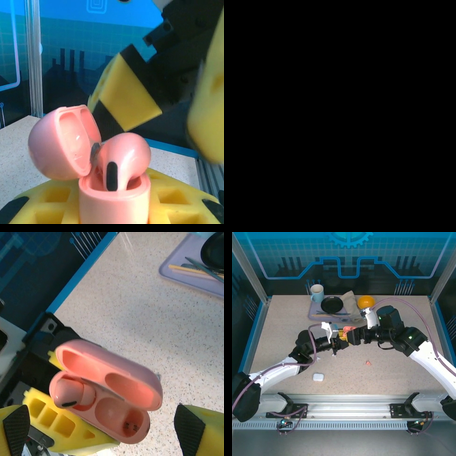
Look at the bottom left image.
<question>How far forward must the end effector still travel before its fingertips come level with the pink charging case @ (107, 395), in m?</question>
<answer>0.010 m</answer>
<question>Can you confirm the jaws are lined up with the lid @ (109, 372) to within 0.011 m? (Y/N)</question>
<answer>N</answer>
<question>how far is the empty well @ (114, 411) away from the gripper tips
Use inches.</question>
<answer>0.4 in</answer>
